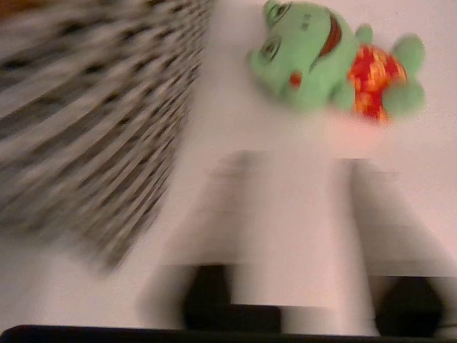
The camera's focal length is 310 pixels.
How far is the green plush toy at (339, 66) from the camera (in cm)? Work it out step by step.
Physical span: about 16.3 cm
Edges: (265, 43), (423, 93)
Span in pixels = sqrt((423 - 265)^2 + (93 - 43)^2) = 166 px
Distance from the camera = focal length * physical span / span in pixels = 310 * 16.3 / 166 = 30.4 cm
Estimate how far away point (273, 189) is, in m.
0.304
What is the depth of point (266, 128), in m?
0.330
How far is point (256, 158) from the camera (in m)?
0.314
